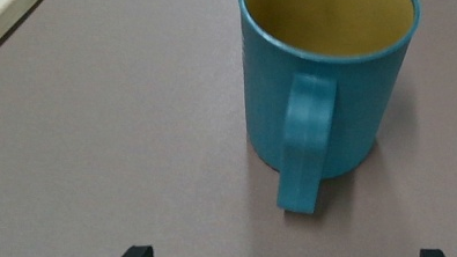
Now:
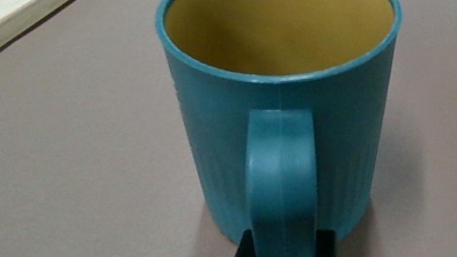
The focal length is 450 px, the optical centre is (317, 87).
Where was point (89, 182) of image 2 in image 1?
[152, 122]
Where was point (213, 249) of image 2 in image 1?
[263, 169]
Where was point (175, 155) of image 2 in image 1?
[216, 99]
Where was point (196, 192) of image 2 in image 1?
[240, 128]
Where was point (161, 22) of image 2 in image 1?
[241, 6]
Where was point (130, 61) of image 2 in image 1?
[157, 16]
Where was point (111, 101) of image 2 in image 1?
[151, 53]
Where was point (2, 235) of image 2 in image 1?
[96, 165]
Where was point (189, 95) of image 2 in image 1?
[266, 61]
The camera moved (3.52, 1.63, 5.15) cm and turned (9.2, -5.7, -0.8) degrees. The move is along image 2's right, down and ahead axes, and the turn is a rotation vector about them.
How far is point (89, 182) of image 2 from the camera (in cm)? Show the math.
Same point in image 1: (152, 122)
Lens distortion: small
Corrected for the turn = (152, 122) rotated by (-9.2, 5.7, 0.8) degrees = (197, 192)
Shift in x = 197 - 89 = 108 px
Pixels from centre = 197 - 317 = -120 px
Depth = (focal length * move right - pixels from centre * move ahead) / shift = (450 * 3.52 - (-120) * 5.15) / 108 = (1584 - (-618)) / 108 = 2202 / 108 = 20.4 cm
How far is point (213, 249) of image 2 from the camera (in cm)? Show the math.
Same point in image 1: (263, 169)
Lens distortion: small
Corrected for the turn = (263, 169) rotated by (-9.2, 5.7, 0.8) degrees = (305, 245)
Shift in x = 305 - 213 = 92 px
Pixels from centre = 305 - 317 = -12 px
Depth = (focal length * move right - pixels from centre * move ahead) / shift = (450 * 3.52 - (-12) * 5.15) / 92 = (1584 - (-61.8)) / 92 = 1645.8 / 92 = 17.9 cm
